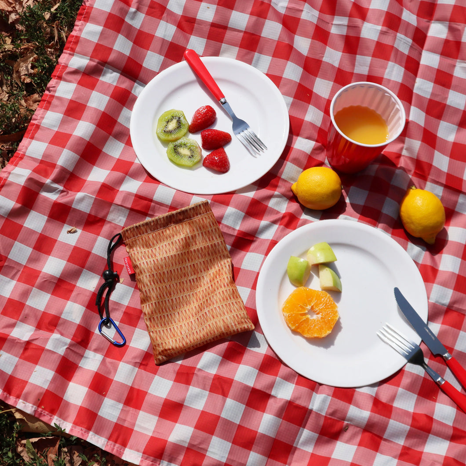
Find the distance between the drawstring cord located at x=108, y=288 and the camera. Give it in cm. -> The depth is 72.8 cm.
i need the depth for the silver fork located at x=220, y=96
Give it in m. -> Maybe 0.753 m.
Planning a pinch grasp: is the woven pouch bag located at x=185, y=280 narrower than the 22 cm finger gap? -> yes
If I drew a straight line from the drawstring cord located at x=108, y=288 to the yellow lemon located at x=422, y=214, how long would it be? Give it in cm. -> Just about 42.6 cm.
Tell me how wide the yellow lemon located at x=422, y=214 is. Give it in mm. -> About 58 mm across.
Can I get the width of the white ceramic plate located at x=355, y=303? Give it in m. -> About 0.227 m, judging by the image.
